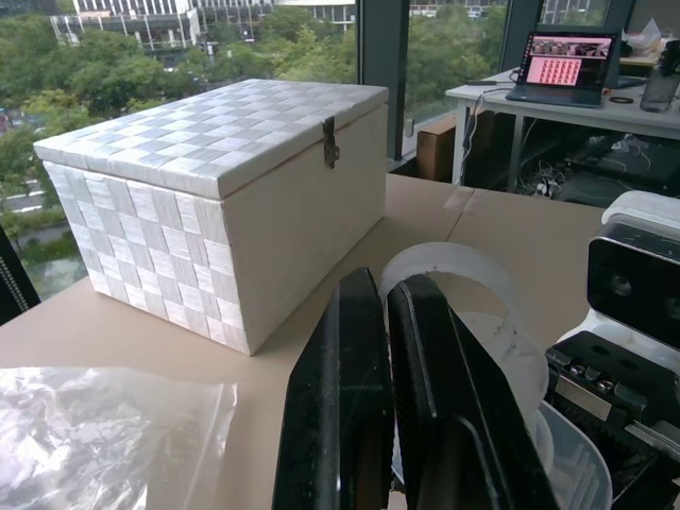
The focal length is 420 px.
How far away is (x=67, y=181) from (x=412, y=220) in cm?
39.2

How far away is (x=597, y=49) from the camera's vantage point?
1.22m

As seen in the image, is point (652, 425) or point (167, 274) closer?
point (652, 425)

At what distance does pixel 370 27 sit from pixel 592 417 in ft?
4.14

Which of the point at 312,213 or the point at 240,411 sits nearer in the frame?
the point at 240,411

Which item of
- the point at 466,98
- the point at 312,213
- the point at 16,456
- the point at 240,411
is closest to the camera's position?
the point at 16,456

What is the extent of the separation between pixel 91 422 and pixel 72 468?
0.105 ft

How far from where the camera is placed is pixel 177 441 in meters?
0.29

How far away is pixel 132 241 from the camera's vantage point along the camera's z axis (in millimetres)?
372

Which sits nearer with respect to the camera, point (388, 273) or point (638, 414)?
point (388, 273)

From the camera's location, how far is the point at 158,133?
1.222 ft

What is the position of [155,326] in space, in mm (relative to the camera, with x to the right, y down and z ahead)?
(-182, 69, 410)

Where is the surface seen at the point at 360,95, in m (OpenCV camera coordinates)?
(0.020, -0.174, 0.457)

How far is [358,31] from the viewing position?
1.21 m

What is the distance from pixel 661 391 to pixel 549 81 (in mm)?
1390

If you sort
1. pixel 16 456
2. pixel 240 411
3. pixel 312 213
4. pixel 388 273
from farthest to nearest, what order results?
pixel 312 213
pixel 240 411
pixel 16 456
pixel 388 273

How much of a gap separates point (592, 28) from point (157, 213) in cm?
139.2

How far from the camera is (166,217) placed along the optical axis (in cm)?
33.0

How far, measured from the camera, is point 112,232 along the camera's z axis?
37.8cm

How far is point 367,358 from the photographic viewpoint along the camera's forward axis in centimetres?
6.4

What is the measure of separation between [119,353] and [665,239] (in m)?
0.40

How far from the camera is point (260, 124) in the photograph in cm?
38.3

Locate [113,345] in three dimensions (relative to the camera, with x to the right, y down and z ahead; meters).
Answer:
(-0.212, 0.084, 0.388)
